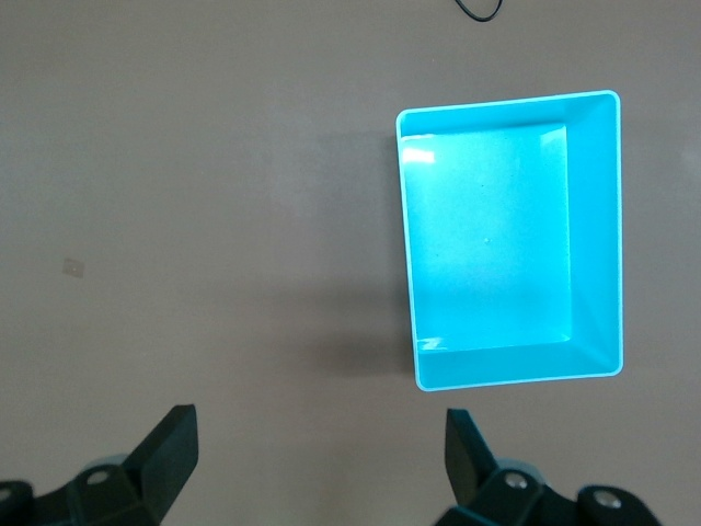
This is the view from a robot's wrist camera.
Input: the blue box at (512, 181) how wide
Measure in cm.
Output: 25.2
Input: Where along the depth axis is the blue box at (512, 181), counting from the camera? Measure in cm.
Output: 56.0
